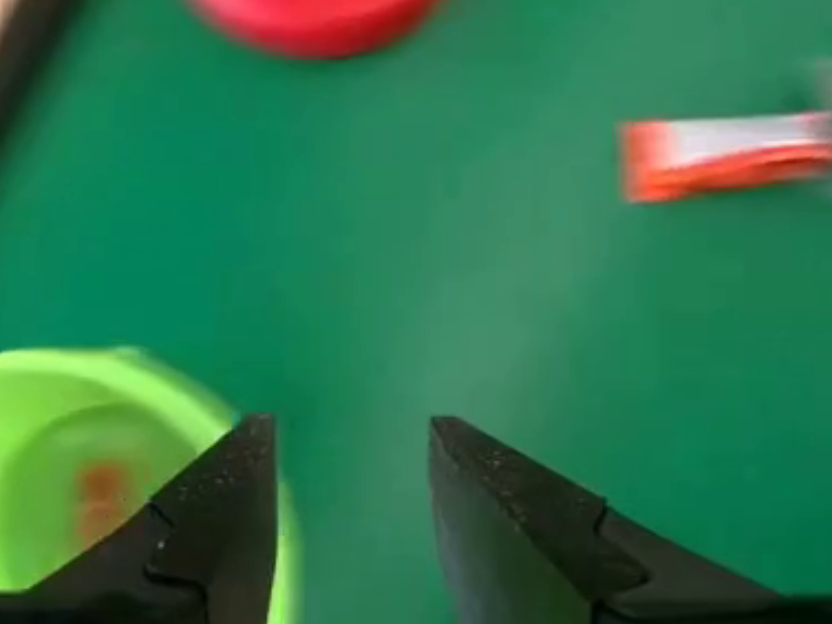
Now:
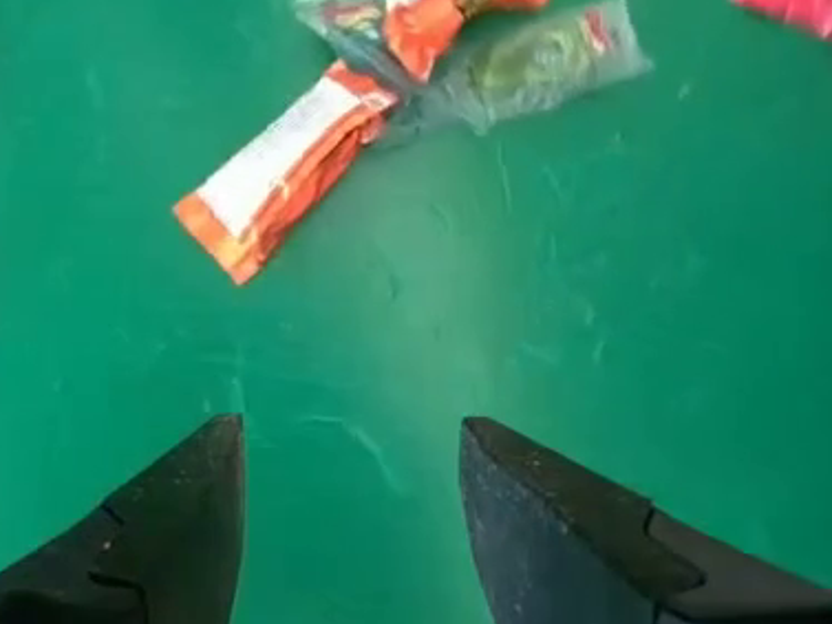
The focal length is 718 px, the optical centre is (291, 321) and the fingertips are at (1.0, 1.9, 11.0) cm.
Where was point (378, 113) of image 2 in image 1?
[820, 160]
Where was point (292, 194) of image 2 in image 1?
[725, 171]
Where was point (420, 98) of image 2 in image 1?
out of view
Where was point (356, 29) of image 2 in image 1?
out of view
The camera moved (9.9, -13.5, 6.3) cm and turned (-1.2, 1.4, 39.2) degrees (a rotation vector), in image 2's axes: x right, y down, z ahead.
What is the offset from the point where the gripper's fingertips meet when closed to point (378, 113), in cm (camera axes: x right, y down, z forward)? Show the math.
Match in image 1: (820, 160)
Lens distortion: small
Without the rotation = (820, 160) rotated by (1.2, -1.4, -39.2) degrees = (577, -144)
Shift in y = -144 - 113 = -257 px
Pixels from centre = -144 - 321 = -465 px
Depth = (focal length * move down - pixels from centre * move ahead) / shift = (718 * (-13.5) - (-465) * 6.3) / (-257) = (-9693 - (-2929.5)) / (-257) = -6763.5 / (-257) = 26.3 cm
Right of the camera = (x - centre x) * depth / focal length = (378 - 291) * 26.3 / 718 = 3.2 cm
Down from the camera = (y - centre y) * depth / focal length = (113 - 321) * 26.3 / 718 = -7.6 cm
Offset = (right, down, depth) - fingertips = (3.2, -7.6, 26.3) - (1.0, 1.9, 11.0) = (2.2, -9.5, 15.3) cm
Between the fingers? no
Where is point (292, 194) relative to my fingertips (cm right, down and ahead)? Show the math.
Match in image 1: (725, 171)
Lens distortion: small
Without the rotation = (725, 171) rotated by (1.2, -1.4, -39.2) degrees = (511, -76)
Shift in y = -76 - 194 = -270 px
Pixels from centre = -76 - 321 = -397 px
Depth = (focal length * move down - pixels from centre * move ahead) / shift = (718 * (-13.5) - (-397) * 6.3) / (-270) = (-9693 - (-2501.1)) / (-270) = -7191.9 / (-270) = 26.6 cm
Right of the camera = (x - centre x) * depth / focal length = (292 - 291) * 26.6 / 718 = 0.0 cm
Down from the camera = (y - centre y) * depth / focal length = (194 - 321) * 26.6 / 718 = -4.7 cm
Offset = (right, down, depth) - fingertips = (0.0, -4.7, 26.6) - (1.0, 1.9, 11.0) = (-1.0, -6.6, 15.6) cm
Between the fingers? no
